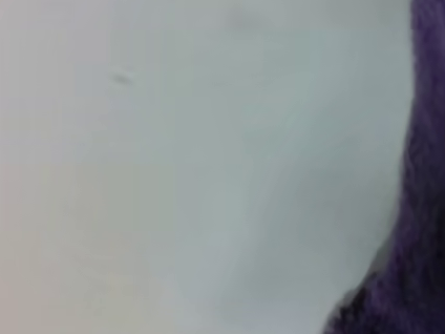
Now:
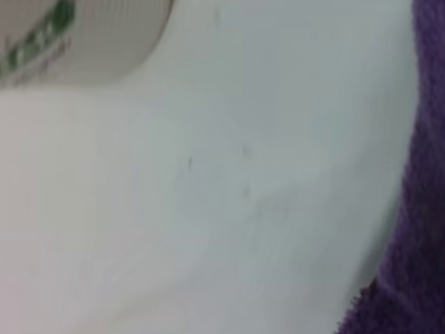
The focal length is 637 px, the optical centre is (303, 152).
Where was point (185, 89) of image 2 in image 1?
out of view
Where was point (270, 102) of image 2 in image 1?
out of view
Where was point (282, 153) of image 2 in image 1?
out of view
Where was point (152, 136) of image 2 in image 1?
out of view
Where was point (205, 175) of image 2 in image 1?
out of view
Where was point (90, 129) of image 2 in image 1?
out of view
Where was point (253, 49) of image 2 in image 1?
out of view
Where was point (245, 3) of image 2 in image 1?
out of view
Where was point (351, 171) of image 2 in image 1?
out of view
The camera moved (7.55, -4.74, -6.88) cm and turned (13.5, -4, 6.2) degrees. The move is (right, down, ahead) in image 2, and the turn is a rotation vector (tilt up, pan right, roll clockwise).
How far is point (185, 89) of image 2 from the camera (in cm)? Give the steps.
Same point in image 1: out of view, so can't triangulate
Depth ≈ 18.2 cm
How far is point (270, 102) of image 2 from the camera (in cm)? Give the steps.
Same point in image 1: out of view, so can't triangulate
Depth ≈ 17.8 cm
